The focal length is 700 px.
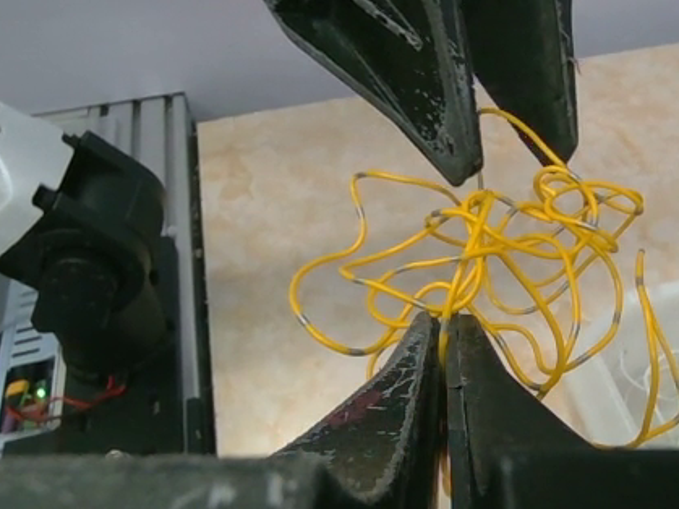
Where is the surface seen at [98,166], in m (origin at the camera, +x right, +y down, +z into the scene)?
(-0.130, -0.049, 0.415)

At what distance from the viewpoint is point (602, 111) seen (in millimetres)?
636

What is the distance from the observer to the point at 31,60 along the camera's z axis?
68.4cm

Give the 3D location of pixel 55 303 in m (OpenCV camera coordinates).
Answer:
(-0.151, 0.026, 0.415)

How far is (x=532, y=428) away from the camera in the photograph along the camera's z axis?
83mm

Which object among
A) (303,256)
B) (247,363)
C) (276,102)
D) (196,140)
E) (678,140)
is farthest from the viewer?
(276,102)

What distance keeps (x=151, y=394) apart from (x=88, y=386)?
0.133 feet

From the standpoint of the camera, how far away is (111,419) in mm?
466

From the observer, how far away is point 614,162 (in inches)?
22.95

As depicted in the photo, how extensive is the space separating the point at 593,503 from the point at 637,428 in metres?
0.424

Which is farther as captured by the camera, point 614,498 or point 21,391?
point 21,391

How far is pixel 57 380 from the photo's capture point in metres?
0.490

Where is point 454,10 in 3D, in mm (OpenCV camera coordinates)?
(28, -60, 169)

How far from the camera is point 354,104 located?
2.257ft

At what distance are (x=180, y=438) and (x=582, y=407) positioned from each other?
243 mm

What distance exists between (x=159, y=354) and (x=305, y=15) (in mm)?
335

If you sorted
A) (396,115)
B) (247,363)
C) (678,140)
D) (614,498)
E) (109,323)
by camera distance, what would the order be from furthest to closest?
(678,140) > (247,363) > (109,323) > (396,115) > (614,498)

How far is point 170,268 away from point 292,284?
9.7cm

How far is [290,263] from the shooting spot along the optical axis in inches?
21.68

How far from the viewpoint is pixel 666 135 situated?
60.0cm

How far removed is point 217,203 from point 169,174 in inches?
2.50

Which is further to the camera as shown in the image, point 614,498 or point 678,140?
point 678,140
